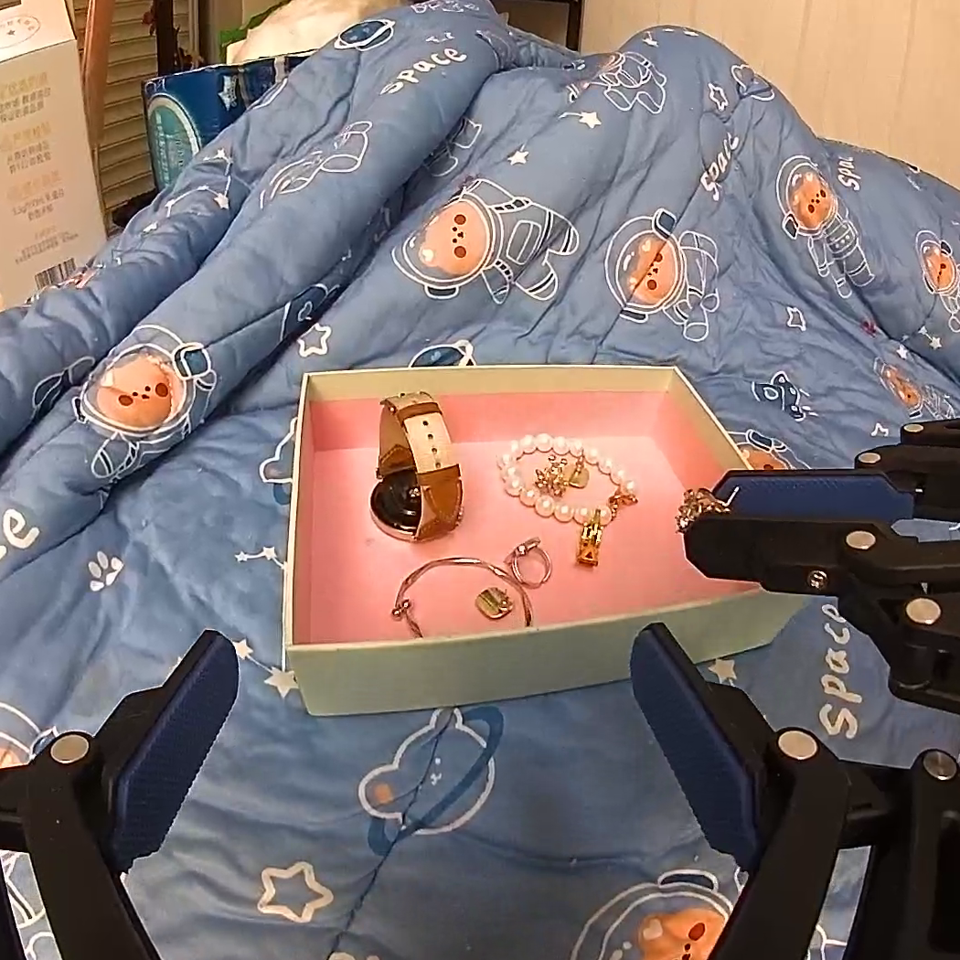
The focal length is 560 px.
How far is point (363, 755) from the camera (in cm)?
17.5
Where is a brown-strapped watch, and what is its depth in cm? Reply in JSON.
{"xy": [419, 479], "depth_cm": 21.8}
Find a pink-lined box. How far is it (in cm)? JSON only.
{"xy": [353, 656], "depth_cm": 15.9}
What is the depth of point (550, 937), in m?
0.13
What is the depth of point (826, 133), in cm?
86.0
